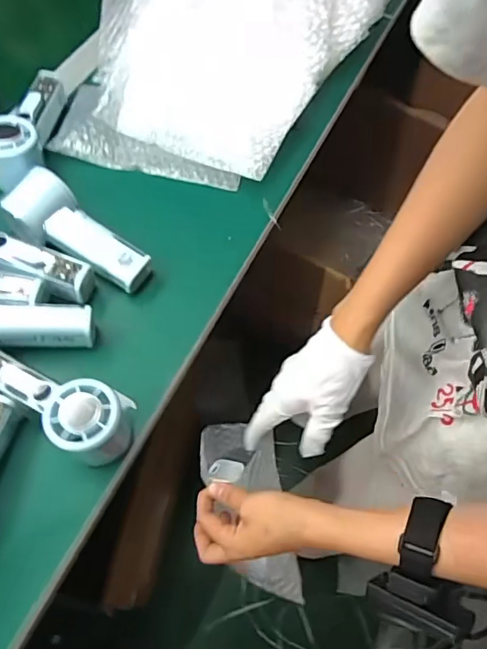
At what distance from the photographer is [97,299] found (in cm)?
49.0

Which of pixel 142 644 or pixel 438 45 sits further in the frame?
pixel 142 644

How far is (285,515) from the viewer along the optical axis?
0.38 m

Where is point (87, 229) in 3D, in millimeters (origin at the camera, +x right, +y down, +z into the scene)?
(-152, -92, 485)

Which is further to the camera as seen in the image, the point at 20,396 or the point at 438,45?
the point at 20,396

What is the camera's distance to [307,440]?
0.43 meters

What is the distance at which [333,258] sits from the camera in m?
1.22

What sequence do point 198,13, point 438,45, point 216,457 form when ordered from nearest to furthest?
point 438,45 < point 216,457 < point 198,13

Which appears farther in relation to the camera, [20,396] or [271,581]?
[271,581]

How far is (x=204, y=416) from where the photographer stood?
1.08 m

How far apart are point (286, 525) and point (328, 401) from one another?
0.343ft

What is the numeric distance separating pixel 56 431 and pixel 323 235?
971 millimetres

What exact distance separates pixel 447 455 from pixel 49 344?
0.37 m

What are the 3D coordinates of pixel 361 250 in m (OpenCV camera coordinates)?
(0.298, -0.183, 1.250)

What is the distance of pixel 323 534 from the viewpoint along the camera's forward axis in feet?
1.21

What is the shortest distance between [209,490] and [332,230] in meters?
0.94

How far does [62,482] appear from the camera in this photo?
41.5 centimetres

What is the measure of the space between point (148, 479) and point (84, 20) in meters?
1.11

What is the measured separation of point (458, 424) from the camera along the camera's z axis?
413 millimetres

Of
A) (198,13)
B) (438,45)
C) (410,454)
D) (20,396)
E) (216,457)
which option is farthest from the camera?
(198,13)

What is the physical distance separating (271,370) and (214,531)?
2.364 ft

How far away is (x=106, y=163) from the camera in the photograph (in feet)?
1.85

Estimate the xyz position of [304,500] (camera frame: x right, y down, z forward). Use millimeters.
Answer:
(49, 142, 387)
